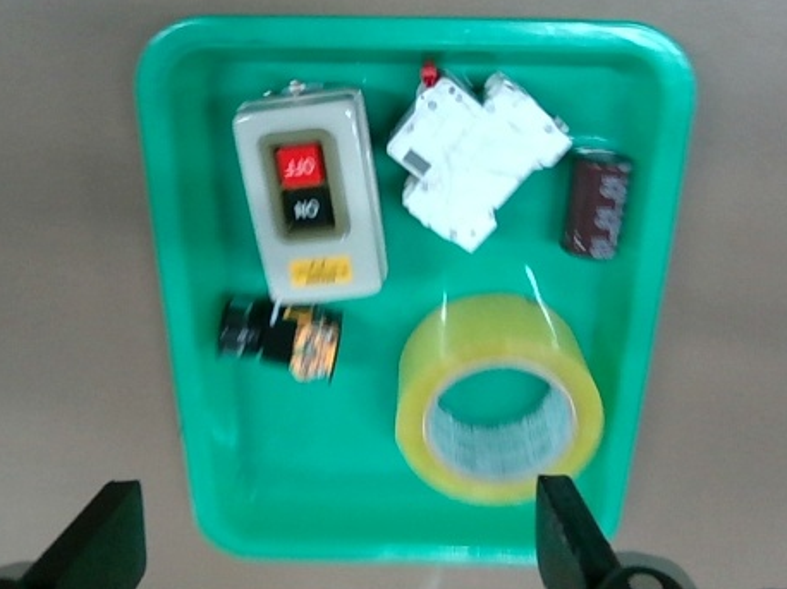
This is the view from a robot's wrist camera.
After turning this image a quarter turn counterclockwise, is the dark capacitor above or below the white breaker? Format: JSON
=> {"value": "above"}
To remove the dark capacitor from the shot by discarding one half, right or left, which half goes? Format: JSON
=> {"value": "right"}
